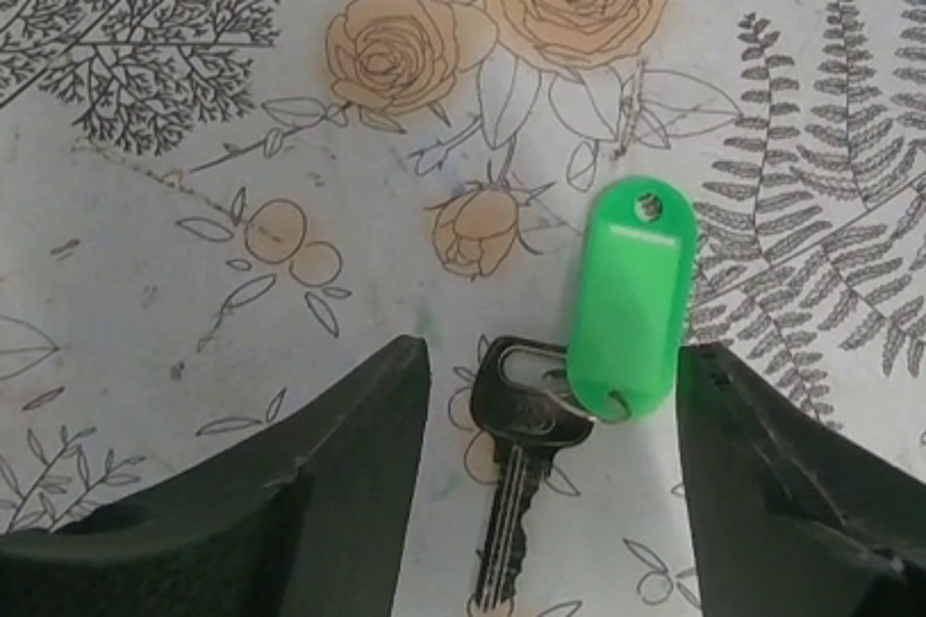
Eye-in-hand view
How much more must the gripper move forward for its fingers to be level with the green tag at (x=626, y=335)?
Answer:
0.7 in
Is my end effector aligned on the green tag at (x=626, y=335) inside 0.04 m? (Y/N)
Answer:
Y
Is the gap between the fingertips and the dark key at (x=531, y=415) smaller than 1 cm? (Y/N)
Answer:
N
